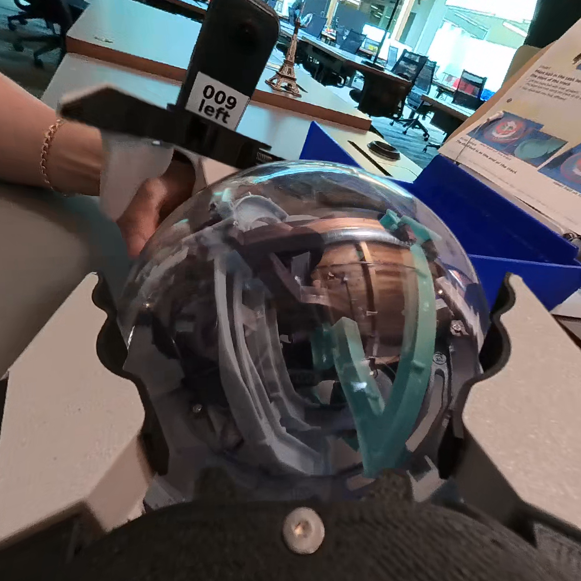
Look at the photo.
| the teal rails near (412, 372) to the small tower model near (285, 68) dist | 1027 mm. |
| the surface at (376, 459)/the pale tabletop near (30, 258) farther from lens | The pale tabletop near (30, 258). |
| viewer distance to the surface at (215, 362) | 112 mm. |
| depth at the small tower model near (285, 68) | 923 mm. |
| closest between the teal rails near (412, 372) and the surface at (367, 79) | The teal rails near (412, 372). |
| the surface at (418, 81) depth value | 4869 mm. |
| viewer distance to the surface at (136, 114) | 148 mm. |
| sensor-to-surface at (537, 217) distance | 383 mm. |
